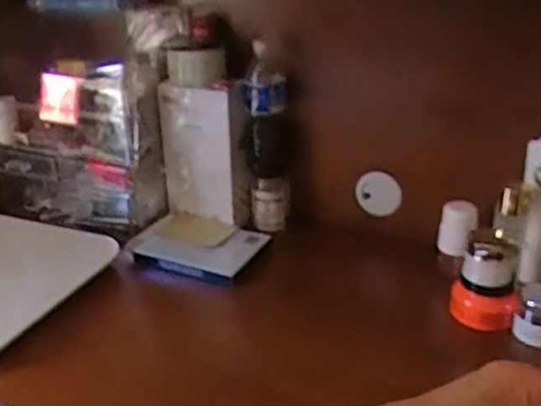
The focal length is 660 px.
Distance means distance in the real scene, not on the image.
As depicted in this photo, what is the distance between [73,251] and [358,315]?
0.496 meters

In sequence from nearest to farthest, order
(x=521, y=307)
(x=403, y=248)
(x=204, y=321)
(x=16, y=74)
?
(x=521, y=307) < (x=204, y=321) < (x=403, y=248) < (x=16, y=74)

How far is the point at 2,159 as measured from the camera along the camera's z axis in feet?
3.737

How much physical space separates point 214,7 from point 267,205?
1.107ft

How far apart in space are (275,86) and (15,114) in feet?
1.545

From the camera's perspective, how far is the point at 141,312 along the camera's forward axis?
1049 millimetres

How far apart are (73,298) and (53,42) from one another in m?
0.477

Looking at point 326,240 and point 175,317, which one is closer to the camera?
point 175,317

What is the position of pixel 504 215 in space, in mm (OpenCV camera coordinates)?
(350, 19, 980)

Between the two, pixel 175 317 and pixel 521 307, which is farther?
pixel 175 317

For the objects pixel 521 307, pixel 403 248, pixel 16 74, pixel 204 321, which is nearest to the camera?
pixel 521 307

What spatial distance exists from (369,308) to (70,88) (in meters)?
0.633

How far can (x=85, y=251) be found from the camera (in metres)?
1.091

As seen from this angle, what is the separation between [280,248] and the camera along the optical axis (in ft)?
3.936

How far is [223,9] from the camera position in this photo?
1.064 m

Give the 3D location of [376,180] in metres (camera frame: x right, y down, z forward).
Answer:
(0.182, -0.038, 1.129)

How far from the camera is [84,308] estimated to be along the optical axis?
1070 mm

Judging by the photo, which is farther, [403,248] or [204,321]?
[403,248]

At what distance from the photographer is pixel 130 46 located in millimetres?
1058

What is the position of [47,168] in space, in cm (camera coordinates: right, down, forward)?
(-37.7, -5.8, 111.3)

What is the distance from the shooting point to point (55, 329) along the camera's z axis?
42.16 inches

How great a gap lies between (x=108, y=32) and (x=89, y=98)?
118 mm

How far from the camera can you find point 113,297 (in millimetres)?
1064
